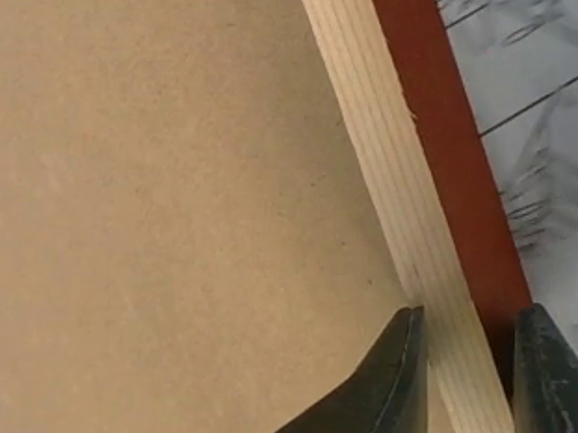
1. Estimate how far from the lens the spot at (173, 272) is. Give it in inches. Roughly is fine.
8 in
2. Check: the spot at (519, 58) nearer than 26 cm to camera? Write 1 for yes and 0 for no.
1
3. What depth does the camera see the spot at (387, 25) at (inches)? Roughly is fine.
5 in
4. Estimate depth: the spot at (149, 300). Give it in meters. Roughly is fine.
0.21 m
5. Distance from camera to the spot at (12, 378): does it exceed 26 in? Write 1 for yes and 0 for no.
0
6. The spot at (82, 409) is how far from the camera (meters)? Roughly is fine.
0.26 m
